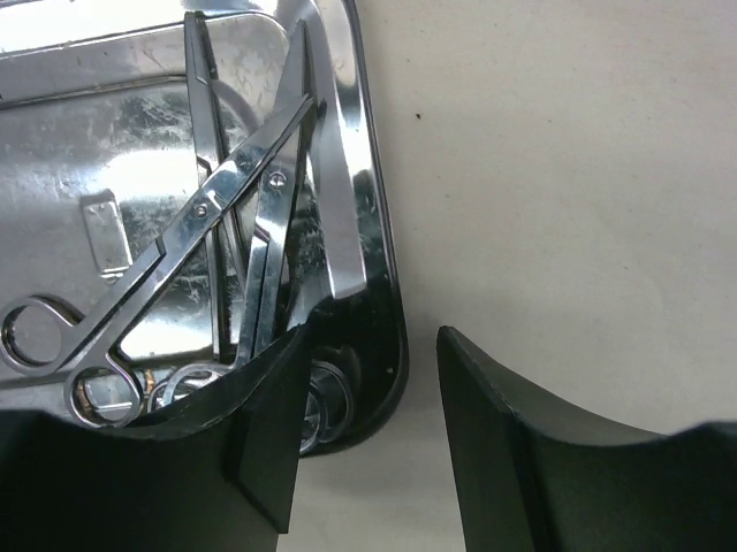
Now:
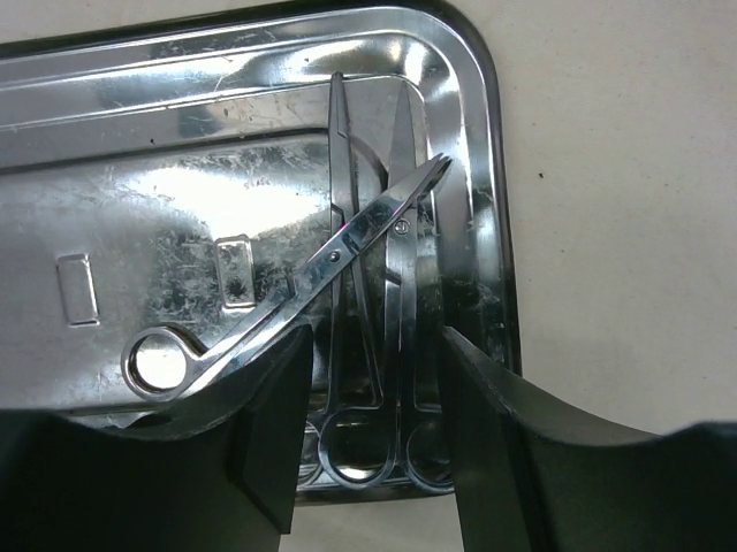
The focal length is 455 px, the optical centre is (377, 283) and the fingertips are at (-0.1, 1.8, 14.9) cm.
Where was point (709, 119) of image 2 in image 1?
[591, 48]
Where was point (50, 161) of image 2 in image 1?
out of view
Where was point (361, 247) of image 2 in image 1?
[227, 201]
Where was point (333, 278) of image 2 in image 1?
[204, 236]
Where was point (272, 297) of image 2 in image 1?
[143, 258]
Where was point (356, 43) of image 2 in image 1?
out of view
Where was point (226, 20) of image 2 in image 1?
out of view
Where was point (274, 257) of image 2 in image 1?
[145, 217]
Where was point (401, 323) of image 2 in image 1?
[264, 283]
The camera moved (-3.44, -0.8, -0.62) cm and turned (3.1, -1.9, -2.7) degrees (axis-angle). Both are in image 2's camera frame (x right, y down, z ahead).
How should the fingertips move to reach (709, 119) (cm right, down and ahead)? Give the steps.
In image 1: (591, 48)
Lens distortion: small
Corrected for the turn = (591, 48) rotated by (-3.1, 1.9, 2.7) degrees = (614, 85)
Shift in x = 614 - 709 = -95 px
Pixels from centre = 614 - 377 = 237 px
Depth = (focal length · move right - pixels from centre · move ahead) / shift = (455 · (-3.44) - 237 · (-0.62)) / (-95) = (-1565.2 - (-146.94)) / (-95) = -1418.26 / (-95) = 14.9 cm
Right of the camera ≈ 11.1 cm
Down from the camera ≈ -5.5 cm
From the fingertips = (right, down, depth) - fingertips = (11.1, -5.5, 14.9) - (-0.1, 1.8, 14.9) = (11.2, -7.3, 0.0) cm
Between the fingers? no
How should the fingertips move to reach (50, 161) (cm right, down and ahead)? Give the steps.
In image 1: out of view, so can't triangulate
Depth by eye ≈ 15.8 cm
Right of the camera ≈ -11.6 cm
Down from the camera ≈ -4.3 cm
From the fingertips = (right, down, depth) - fingertips = (-11.6, -4.3, 15.8) - (-0.1, 1.8, 14.9) = (-11.5, -6.1, 0.9) cm
Between the fingers? no
